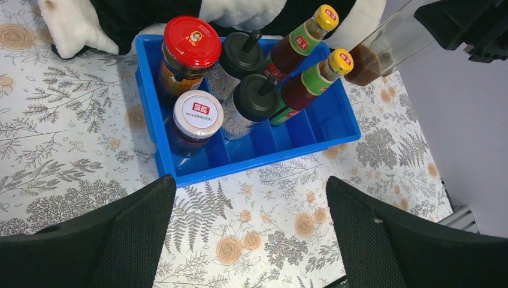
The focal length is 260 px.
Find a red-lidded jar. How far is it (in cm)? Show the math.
Pixel: (191, 43)
Opposite edges: (163, 58), (213, 64)
Size in pixels = √((213 − 163)² + (64 − 58)²) = 50 px
Physical size ≈ 5.7 cm
Depth = focal length × physical size / size in pixels = 260 × 5.7 / 50 = 29.6 cm
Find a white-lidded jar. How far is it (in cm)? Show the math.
Pixel: (194, 124)
Opposite edges: (173, 107), (209, 138)
Size in pixels = √((209 − 173)² + (138 − 107)²) = 48 px
Physical size ≈ 5.6 cm
Depth = focal length × physical size / size in pixels = 260 × 5.6 / 48 = 30.3 cm
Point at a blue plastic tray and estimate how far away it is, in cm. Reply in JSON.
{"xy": [321, 128], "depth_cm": 53.1}
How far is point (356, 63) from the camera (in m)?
0.437
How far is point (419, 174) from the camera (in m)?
0.663
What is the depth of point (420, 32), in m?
0.352
